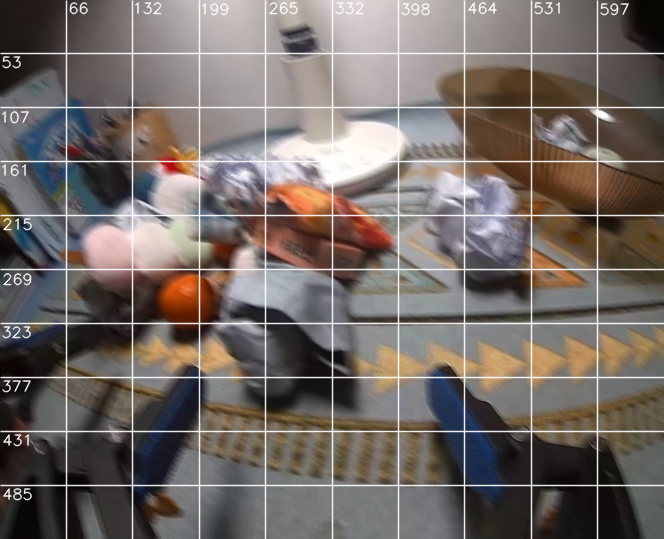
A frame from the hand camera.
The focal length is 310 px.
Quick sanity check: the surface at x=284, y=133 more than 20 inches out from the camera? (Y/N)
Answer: N
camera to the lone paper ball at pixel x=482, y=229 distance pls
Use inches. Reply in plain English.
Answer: That's 6.3 inches.
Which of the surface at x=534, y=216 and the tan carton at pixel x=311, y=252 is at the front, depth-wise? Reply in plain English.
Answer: The tan carton at pixel x=311, y=252 is closest.
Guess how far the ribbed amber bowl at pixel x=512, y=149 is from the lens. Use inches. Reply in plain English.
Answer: The depth is 6.6 inches.
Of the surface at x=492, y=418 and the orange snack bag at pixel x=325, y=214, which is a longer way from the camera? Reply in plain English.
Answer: Looks like the orange snack bag at pixel x=325, y=214.
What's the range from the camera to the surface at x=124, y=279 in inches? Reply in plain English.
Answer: Close to 6.8 inches.
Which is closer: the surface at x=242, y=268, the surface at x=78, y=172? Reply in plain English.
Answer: Going with the surface at x=242, y=268.
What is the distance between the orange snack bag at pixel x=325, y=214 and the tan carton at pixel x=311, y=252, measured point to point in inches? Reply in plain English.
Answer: Looks like 0.9 inches.
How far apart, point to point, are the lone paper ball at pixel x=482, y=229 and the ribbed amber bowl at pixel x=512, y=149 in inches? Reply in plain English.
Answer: It comes to 2.6 inches.
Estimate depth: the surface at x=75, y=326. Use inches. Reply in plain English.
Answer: About 5.4 inches.
